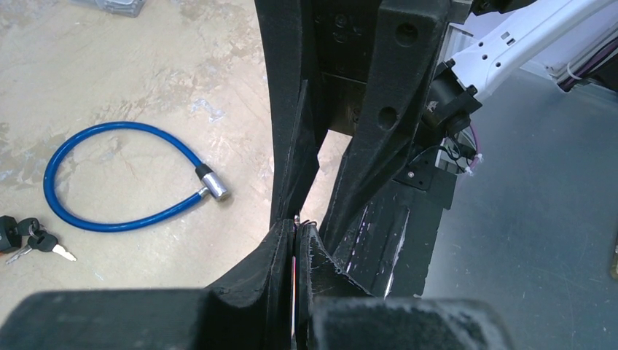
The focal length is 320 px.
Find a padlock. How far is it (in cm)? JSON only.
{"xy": [9, 236], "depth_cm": 39.3}
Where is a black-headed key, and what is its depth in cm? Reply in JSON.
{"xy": [44, 242], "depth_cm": 40.2}
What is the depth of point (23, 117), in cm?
47.8
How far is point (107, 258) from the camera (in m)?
0.414
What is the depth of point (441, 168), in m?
0.523
